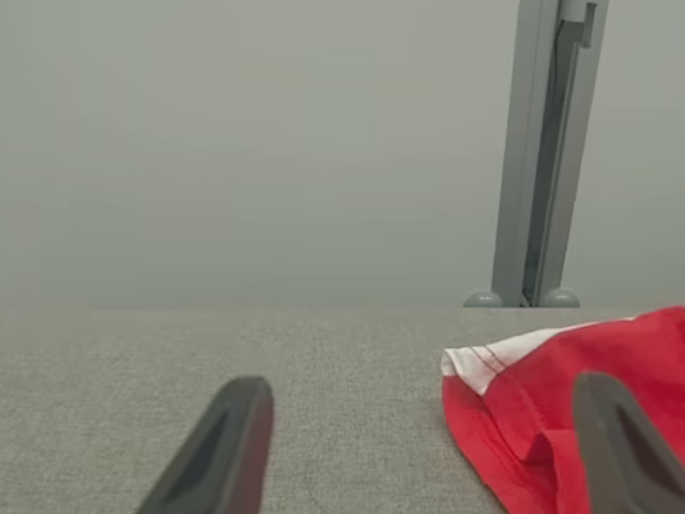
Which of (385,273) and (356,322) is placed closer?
(356,322)

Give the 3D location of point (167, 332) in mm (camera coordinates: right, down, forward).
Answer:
(-88, 39, 397)

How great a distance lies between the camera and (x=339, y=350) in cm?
37.1

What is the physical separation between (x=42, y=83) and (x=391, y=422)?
484 mm

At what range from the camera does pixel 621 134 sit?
651 millimetres

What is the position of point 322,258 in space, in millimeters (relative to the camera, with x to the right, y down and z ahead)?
(-17, 3, 704)

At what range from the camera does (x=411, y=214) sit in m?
0.68

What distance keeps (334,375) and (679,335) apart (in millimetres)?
153

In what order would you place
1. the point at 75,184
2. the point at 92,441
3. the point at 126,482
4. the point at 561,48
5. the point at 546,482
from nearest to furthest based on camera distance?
1. the point at 546,482
2. the point at 126,482
3. the point at 92,441
4. the point at 561,48
5. the point at 75,184

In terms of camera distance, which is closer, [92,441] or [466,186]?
[92,441]

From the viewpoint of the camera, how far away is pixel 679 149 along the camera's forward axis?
2.139ft

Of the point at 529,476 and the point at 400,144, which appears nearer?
the point at 529,476

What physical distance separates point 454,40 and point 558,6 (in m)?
0.09

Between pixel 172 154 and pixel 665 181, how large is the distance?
17.09 inches

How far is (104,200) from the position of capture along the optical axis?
694 millimetres

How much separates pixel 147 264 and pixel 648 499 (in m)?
0.67

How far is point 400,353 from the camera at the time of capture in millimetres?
366

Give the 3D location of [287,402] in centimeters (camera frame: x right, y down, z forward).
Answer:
(-2.3, 6.3, 32.4)

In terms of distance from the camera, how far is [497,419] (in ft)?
0.95

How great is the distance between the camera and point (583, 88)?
640mm

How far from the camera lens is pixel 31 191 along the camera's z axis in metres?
0.69

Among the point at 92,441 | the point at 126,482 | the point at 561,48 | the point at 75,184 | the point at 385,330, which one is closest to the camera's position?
the point at 126,482

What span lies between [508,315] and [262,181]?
323 millimetres
